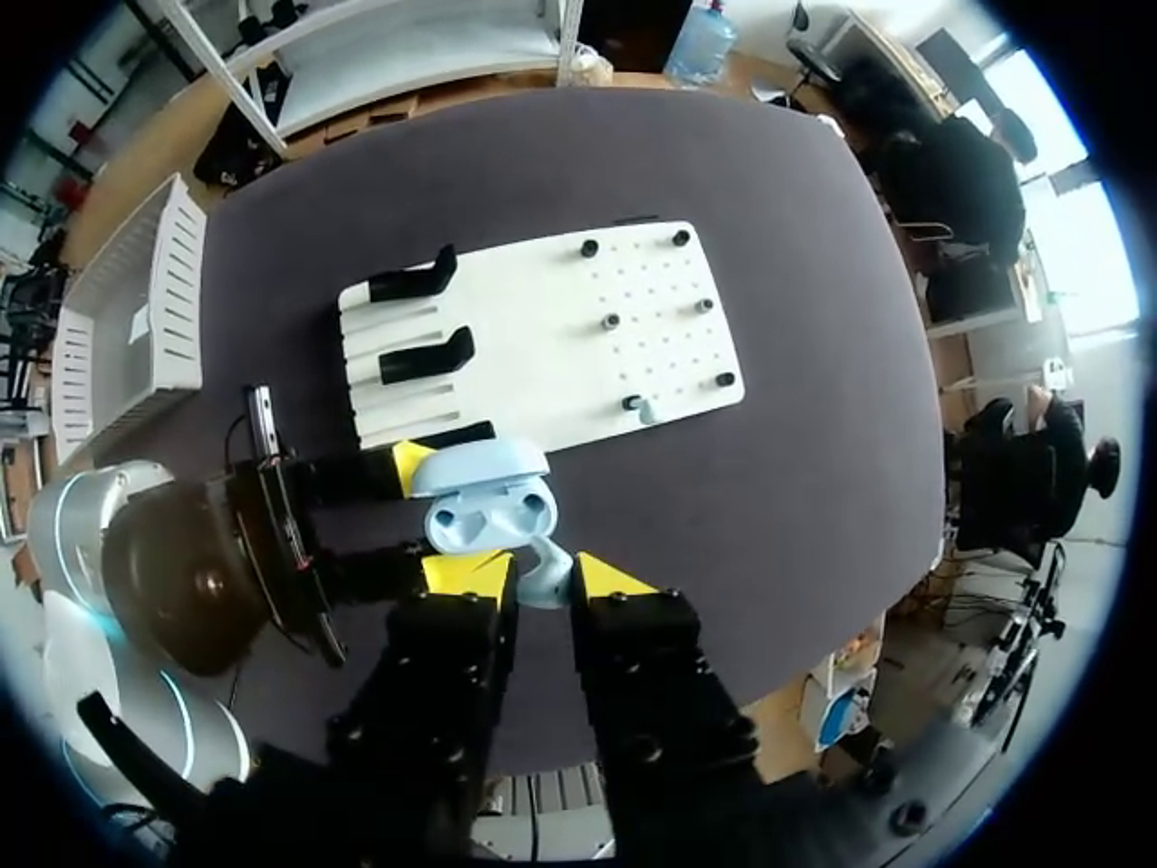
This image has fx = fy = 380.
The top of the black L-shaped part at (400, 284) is 4.4 cm above the tabletop.
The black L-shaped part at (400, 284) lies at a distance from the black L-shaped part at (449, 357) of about 6.6 cm.
